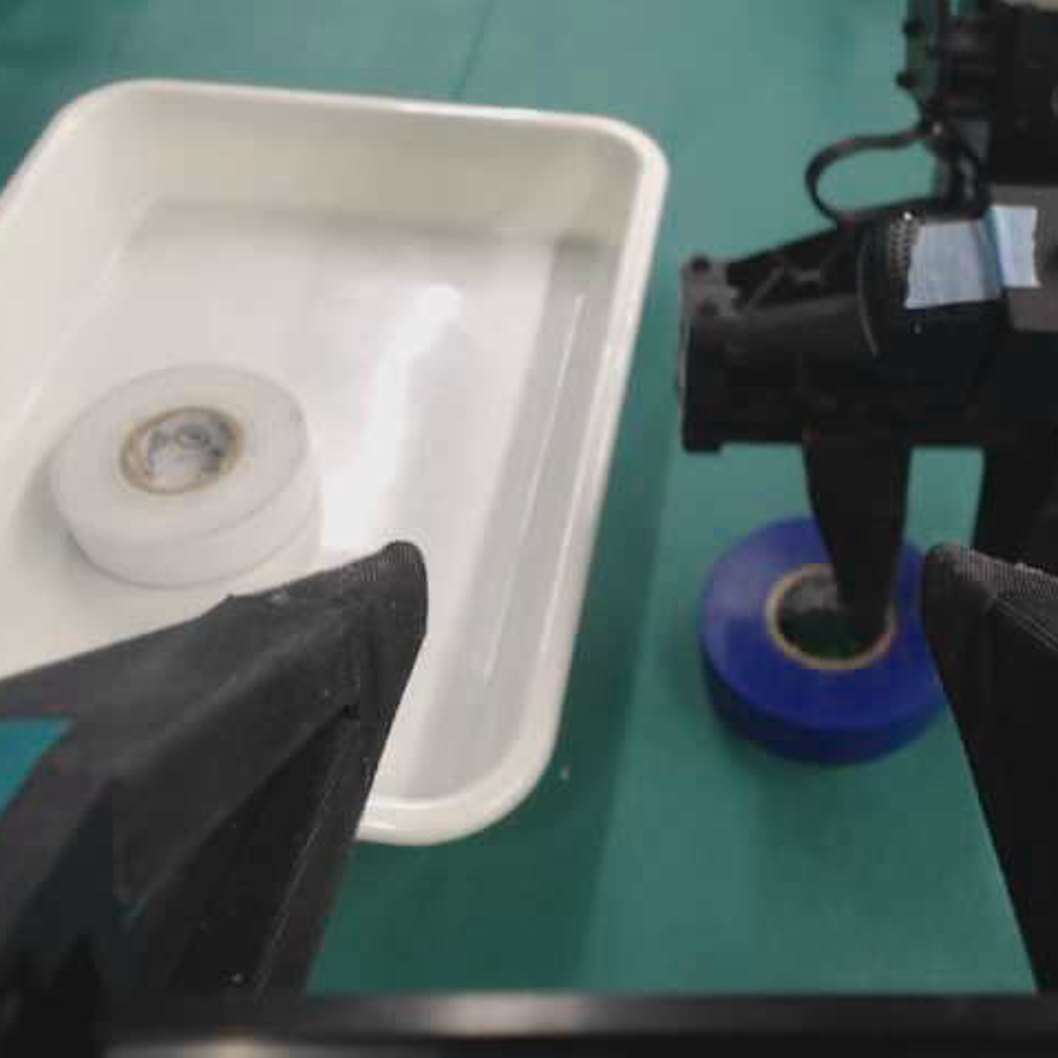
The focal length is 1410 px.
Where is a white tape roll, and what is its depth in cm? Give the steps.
Pixel: (184, 478)
Edges: (58, 507), (309, 445)
Size in pixels = sqrt((309 - 58)**2 + (507 - 445)**2) = 259 px
Actual size ~ 7.5 cm
Distance from the camera = focal length * actual size / size in pixels = 1410 * 7.5 / 259 = 40.8 cm
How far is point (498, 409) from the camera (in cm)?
47.6
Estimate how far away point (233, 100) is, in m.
0.520
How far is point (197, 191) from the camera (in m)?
0.540
